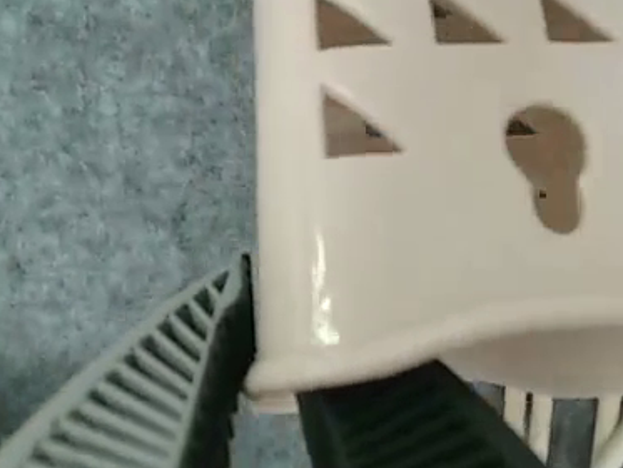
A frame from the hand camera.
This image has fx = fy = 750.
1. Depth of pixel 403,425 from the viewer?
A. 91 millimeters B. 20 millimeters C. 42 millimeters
A. 91 millimeters
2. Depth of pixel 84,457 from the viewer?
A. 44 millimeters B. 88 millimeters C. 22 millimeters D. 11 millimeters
B. 88 millimeters
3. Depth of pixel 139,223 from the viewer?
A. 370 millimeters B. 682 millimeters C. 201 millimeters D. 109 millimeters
C. 201 millimeters
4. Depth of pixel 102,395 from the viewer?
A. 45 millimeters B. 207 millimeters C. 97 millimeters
C. 97 millimeters
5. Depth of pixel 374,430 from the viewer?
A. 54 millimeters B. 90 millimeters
B. 90 millimeters
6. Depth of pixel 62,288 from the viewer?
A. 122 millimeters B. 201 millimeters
B. 201 millimeters
